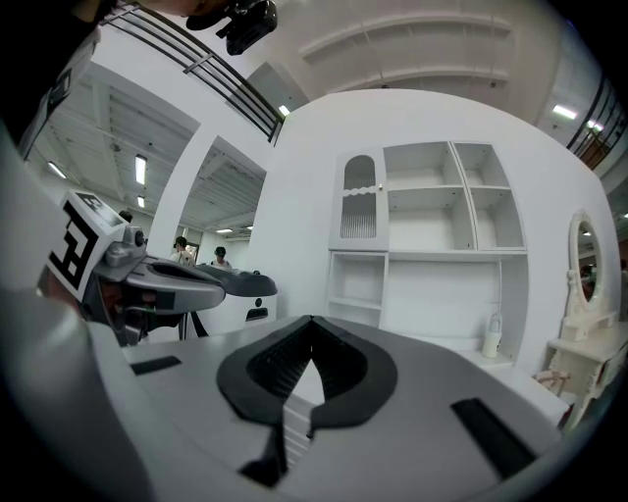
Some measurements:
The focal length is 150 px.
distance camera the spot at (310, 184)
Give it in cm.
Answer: It's roughly 128.6 cm from the lens.
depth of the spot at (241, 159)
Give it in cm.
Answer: The spot at (241, 159) sits about 157.5 cm away.
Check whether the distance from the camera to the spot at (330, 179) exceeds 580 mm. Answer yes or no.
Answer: yes
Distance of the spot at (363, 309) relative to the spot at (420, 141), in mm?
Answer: ~1053 mm
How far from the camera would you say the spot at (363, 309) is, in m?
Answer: The camera is 0.833 m from the spot at (363, 309).
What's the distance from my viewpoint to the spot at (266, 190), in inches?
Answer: I'd say 65.5 in.
